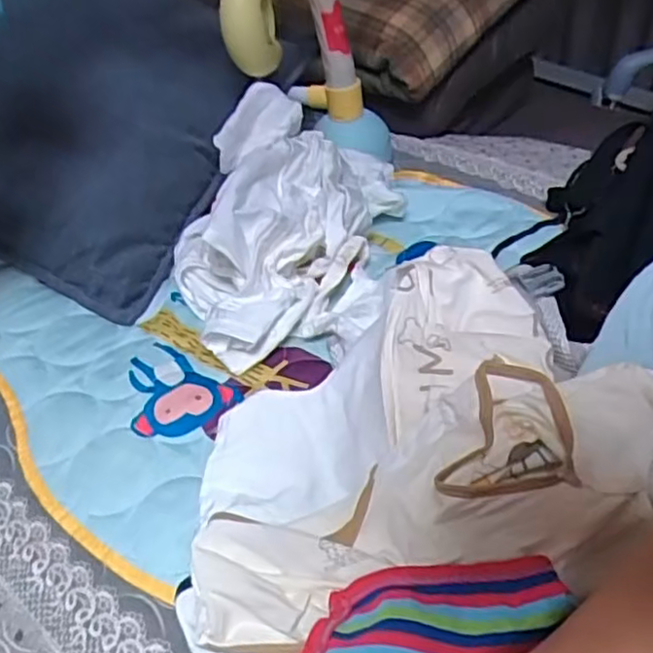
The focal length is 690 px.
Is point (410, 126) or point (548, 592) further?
point (410, 126)

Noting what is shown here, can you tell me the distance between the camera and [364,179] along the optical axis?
2.306ft

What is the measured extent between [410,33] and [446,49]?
0.05 m

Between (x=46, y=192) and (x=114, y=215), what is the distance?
0.210 ft

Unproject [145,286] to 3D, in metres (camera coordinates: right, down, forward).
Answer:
(-0.176, -0.039, 0.668)

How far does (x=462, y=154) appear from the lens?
848 millimetres

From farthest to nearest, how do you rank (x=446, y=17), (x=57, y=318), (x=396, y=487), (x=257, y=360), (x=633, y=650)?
1. (x=446, y=17)
2. (x=57, y=318)
3. (x=257, y=360)
4. (x=396, y=487)
5. (x=633, y=650)

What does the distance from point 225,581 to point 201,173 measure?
44.3cm

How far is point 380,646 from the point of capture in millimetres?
362

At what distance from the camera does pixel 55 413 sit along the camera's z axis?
567 mm

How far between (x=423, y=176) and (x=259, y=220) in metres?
0.25

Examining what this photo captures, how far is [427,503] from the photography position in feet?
1.41

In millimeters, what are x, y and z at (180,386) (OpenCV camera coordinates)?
(-121, 49, 569)

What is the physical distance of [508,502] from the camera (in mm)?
414

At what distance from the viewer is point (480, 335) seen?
0.49 meters

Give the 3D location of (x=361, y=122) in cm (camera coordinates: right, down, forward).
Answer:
(4.2, -24.2, 81.8)

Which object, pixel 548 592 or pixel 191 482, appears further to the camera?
pixel 191 482

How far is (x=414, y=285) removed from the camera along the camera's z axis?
20.61 inches

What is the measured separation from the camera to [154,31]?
71.0cm

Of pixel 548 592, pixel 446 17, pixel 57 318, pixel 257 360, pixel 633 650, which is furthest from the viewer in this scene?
pixel 446 17

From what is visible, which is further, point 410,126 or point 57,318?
point 410,126

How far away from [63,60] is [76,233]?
16.7cm

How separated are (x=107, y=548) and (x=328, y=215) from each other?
33.6 centimetres
